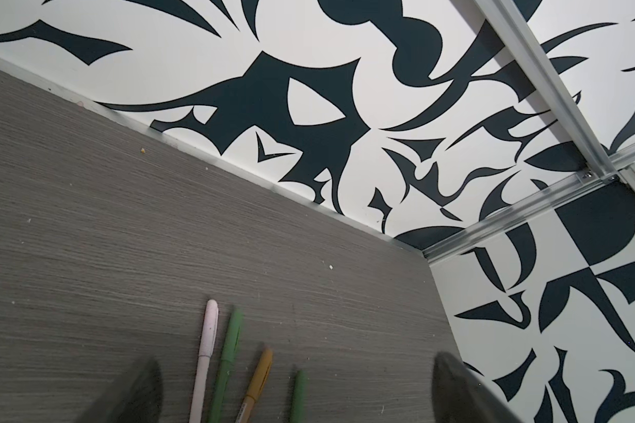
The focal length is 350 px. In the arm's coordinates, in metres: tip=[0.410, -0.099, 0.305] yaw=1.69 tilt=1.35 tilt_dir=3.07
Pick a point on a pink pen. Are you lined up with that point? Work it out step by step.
Pink pen: at (202, 377)
Where the gripper would land if lowered vertically: below the image
Offset right in the image ≈ 0.118 m
Offset up in the image ≈ 0.095 m
Image right, in the arm's axes = (cos(yaw), sin(yaw)) = (cos(1.69), sin(1.69)) = (-0.119, 0.993)
Image up, in the arm's axes = (-sin(yaw), cos(yaw)) = (-0.993, -0.119)
Move = offset right × image right + offset up × image up = 0.118 × (-0.119, 0.993) + 0.095 × (-0.993, -0.119) = (-0.108, 0.106) m
Goal = tip + move = (0.410, -0.099) + (-0.108, 0.106) = (0.302, 0.007) m
Length of the move = √((-0.108)² + 0.106²) = 0.151 m
Lined up (within 0.02 m)? 0.151 ≥ 0.02, so no
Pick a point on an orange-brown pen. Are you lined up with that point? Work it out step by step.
Orange-brown pen: at (242, 421)
Where the gripper would land if lowered vertically: below the image
Offset right in the image ≈ 0.173 m
Offset up in the image ≈ 0.067 m
Image right, in the arm's axes = (cos(yaw), sin(yaw)) = (cos(1.69), sin(1.69)) = (-0.119, 0.993)
Image up, in the arm's axes = (-sin(yaw), cos(yaw)) = (-0.993, -0.119)
Move = offset right × image right + offset up × image up = 0.173 × (-0.119, 0.993) + 0.067 × (-0.993, -0.119) = (-0.087, 0.164) m
Goal = tip + move = (0.410, -0.099) + (-0.087, 0.164) = (0.323, 0.065) m
Length of the move = √((-0.087)² + 0.164²) = 0.186 m
Lined up (within 0.02 m)? 0.186 ≥ 0.02, so no
